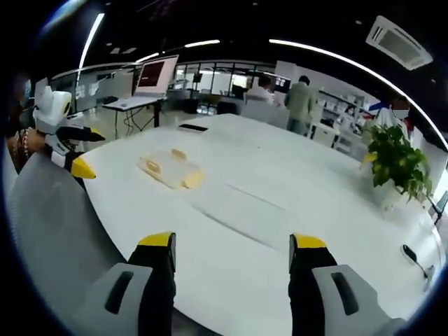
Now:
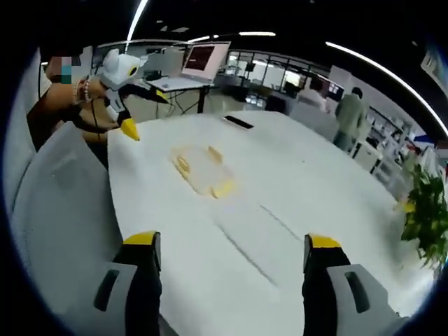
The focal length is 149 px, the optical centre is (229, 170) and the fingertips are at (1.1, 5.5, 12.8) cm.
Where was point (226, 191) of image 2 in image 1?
[197, 181]
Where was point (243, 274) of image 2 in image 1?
[231, 240]
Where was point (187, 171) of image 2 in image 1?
[157, 171]
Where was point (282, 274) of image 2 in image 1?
[271, 236]
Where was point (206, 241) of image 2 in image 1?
[189, 223]
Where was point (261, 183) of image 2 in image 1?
[226, 169]
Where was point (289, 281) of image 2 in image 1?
[280, 241]
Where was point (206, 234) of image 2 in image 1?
[188, 218]
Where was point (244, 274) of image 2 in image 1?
[232, 240]
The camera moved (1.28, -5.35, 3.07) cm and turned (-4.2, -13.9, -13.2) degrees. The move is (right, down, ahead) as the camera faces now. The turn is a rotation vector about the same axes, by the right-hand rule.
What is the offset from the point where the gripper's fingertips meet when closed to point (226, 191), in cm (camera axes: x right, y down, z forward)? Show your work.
In image 1: (197, 181)
Lens distortion: small
Corrected for the turn = (197, 181) rotated by (4.2, 13.9, 13.2) degrees = (233, 167)
Disparity in y = 167 − 191 = -24 px
Pixels from centre = 167 − 170 = -3 px
Depth = (focal length × move down − pixels from centre × move ahead) / disparity = (149 × (-5.35) − (-3) × 3.07) / (-24) = (-797.15 − (-9.21)) / (-24) = -787.94 / (-24) = 32.8 cm
Right of the camera ≈ -0.5 cm
Down from the camera ≈ 4.6 cm
Offset = (right, down, depth) − fingertips = (-0.5, 4.6, 32.8) − (1.1, 5.5, 12.8) = (-1.6, -0.9, 20.0) cm
Would closing now pinch that exact spot? no
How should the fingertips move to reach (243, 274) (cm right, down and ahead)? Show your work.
In image 1: (231, 240)
Lens distortion: too large to triangulate
Depth ≈ 19.1 cm
Right of the camera ≈ 2.2 cm
Down from the camera ≈ 16.3 cm
Offset = (right, down, depth) − fingertips = (2.2, 16.3, 19.1) − (1.1, 5.5, 12.8) = (1.1, 10.8, 6.3) cm
Would closing now pinch that exact spot? no
